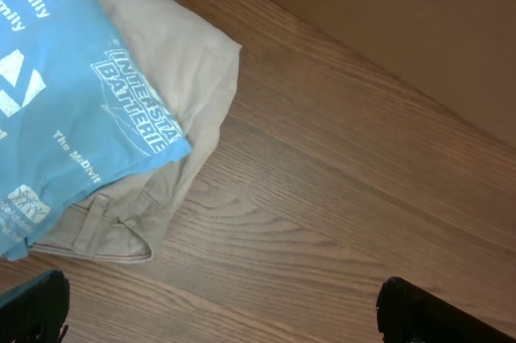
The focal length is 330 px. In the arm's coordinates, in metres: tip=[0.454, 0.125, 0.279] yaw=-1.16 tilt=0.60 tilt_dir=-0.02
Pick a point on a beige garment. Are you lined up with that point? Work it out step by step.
Beige garment: at (109, 228)
Going straight down, the gripper lands at: (158, 226)
Error right in the picture ~ -0.044 m
Error up in the picture ~ -0.001 m
Picture right, in the arm's axes = (cos(yaw), sin(yaw)) = (cos(-1.16), sin(-1.16)) = (0.399, -0.917)
Picture up, in the arm's axes = (-sin(yaw), cos(yaw)) = (0.917, 0.399)
Move = error right * picture right + error up * picture up = -0.044 * (0.399, -0.917) + (-0.001) * (0.917, 0.399) = (-0.018, 0.040) m
Goal = tip + move = (0.454, 0.125) + (-0.018, 0.040) = (0.436, 0.165) m
Distance to move = sqrt((-0.018)**2 + 0.040**2) = 0.044 m
Lined up (within 0.02 m)? 0.044 >= 0.02, so no
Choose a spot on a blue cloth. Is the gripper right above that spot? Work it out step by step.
Blue cloth: at (37, 120)
Going straight down, the gripper lands at: (158, 226)
Error right in the picture ~ -0.101 m
Error up in the picture ~ 0.089 m
Picture right, in the arm's axes = (cos(yaw), sin(yaw)) = (cos(-1.16), sin(-1.16)) = (0.399, -0.917)
Picture up, in the arm's axes = (-sin(yaw), cos(yaw)) = (0.917, 0.399)
Move = error right * picture right + error up * picture up = -0.101 * (0.399, -0.917) + 0.089 * (0.917, 0.399) = (0.041, 0.128) m
Goal = tip + move = (0.454, 0.125) + (0.041, 0.128) = (0.495, 0.253) m
Distance to move = sqrt(0.041**2 + 0.128**2) = 0.134 m
Lined up (within 0.02 m)? 0.134 >= 0.02, so no
